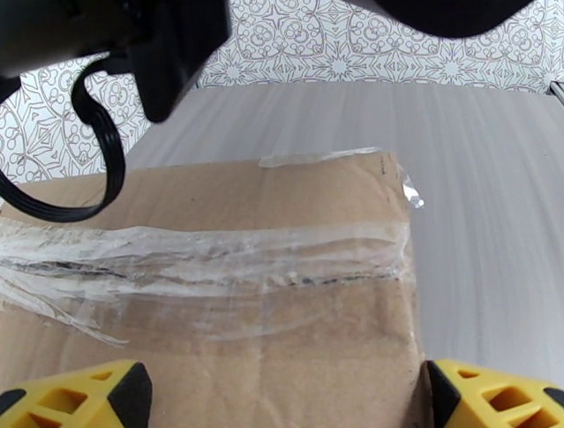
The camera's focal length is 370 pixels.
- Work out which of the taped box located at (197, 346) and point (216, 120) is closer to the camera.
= taped box located at (197, 346)
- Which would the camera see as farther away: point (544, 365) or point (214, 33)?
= point (544, 365)
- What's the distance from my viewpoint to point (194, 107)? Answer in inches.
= 23.7
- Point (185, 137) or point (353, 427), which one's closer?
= point (353, 427)
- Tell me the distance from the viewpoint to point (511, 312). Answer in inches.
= 9.9
